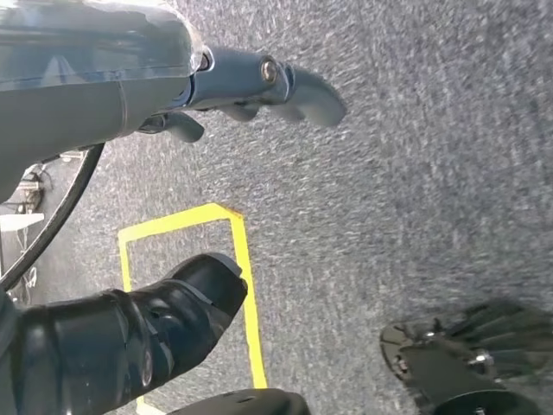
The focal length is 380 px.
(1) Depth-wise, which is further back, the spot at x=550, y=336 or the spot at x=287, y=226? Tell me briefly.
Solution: I think the spot at x=287, y=226.
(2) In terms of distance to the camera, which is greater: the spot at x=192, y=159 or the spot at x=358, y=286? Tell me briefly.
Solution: the spot at x=192, y=159
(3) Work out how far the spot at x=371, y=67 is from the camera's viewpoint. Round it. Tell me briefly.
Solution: Roughly 0.32 m from the viewpoint.
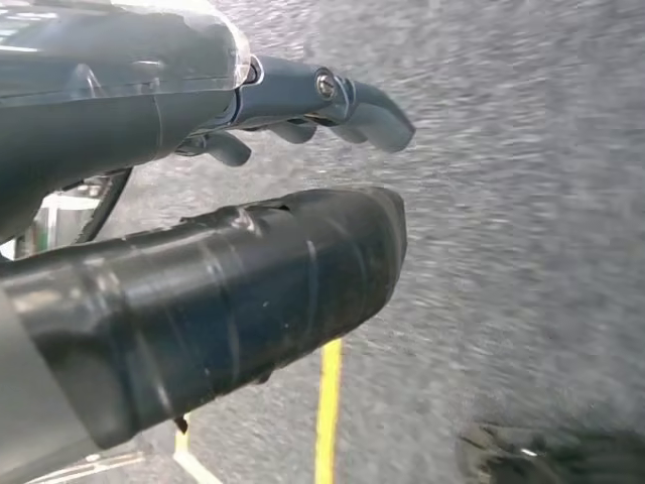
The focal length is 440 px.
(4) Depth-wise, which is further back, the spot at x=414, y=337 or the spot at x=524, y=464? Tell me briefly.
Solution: I think the spot at x=414, y=337.
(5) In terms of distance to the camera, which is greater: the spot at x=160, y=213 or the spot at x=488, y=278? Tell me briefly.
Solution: the spot at x=160, y=213
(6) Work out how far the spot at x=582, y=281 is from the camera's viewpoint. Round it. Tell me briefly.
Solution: Roughly 0.27 m from the viewpoint.
